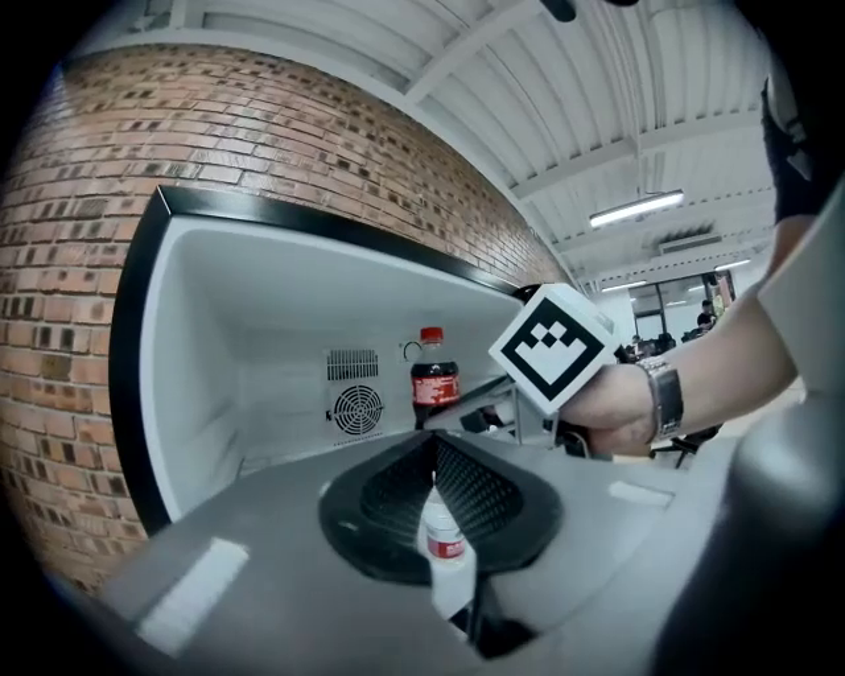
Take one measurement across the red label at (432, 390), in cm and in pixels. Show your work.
Actual span ≈ 5.1 cm
Edge pixels: (414, 392), (457, 389)
Span in the image = √((457 − 414)² + (392 − 389)²) = 43 px
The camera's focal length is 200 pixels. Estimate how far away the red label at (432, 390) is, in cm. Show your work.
Distance from the camera = focal length × actual span / span in the image = 200 × 5.1 / 43 = 23.7 cm
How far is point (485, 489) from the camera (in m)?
0.07
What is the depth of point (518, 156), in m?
1.45
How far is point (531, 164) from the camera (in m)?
1.52
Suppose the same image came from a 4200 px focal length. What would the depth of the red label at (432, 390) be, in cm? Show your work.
Distance from the camera = focal length × actual span / span in the image = 4200 × 5.1 / 43 = 498.1 cm
